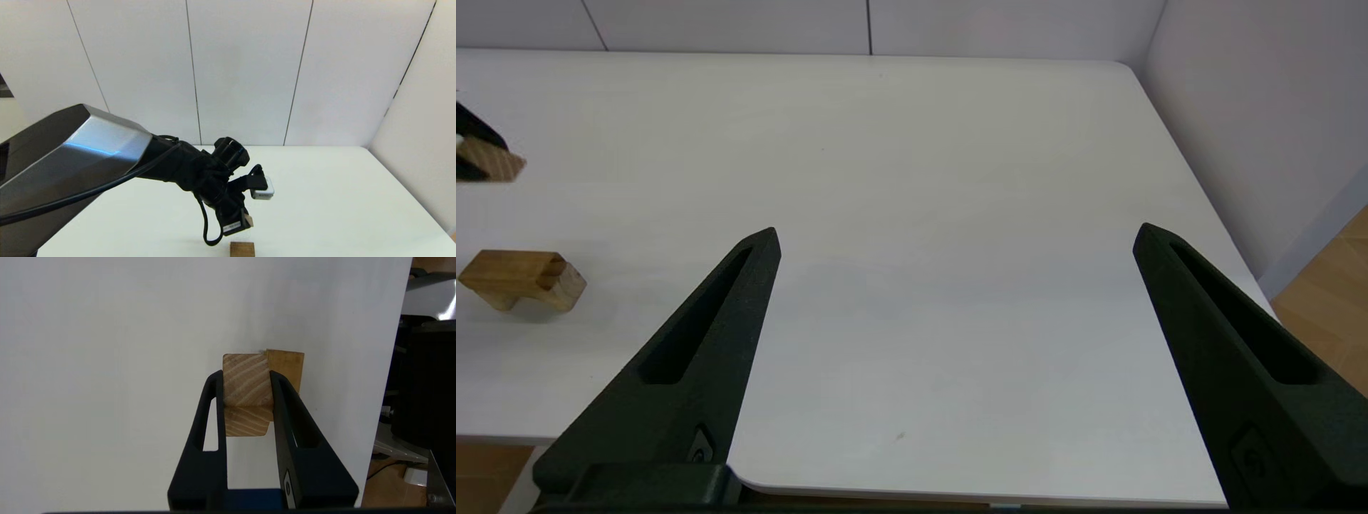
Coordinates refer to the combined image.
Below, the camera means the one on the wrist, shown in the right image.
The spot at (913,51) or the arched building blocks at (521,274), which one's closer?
arched building blocks at (521,274)
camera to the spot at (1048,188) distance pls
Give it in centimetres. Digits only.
50.2
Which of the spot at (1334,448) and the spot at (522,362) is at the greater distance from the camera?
spot at (522,362)
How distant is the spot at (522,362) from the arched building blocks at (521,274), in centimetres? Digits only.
6.7
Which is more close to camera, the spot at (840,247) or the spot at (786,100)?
spot at (840,247)
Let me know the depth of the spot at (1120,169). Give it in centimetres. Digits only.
52.6
